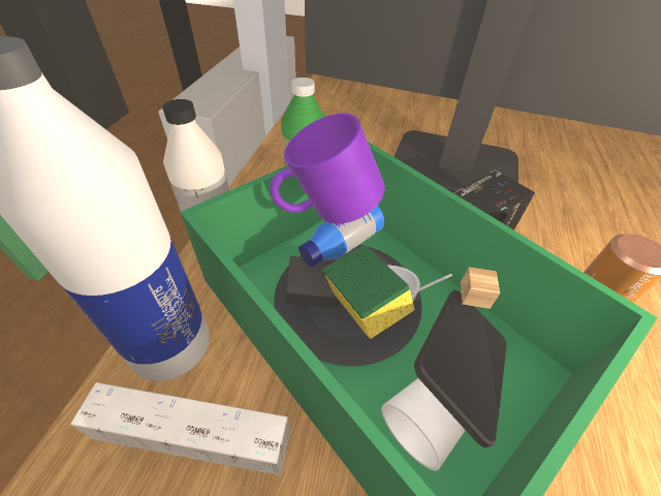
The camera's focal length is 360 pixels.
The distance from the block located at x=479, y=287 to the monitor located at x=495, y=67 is 349 mm.
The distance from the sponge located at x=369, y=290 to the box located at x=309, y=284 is 93 mm.
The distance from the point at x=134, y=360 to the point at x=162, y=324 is 60 mm.
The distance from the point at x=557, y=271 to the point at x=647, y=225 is 359 mm.
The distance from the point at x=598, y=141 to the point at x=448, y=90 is 403 mm.
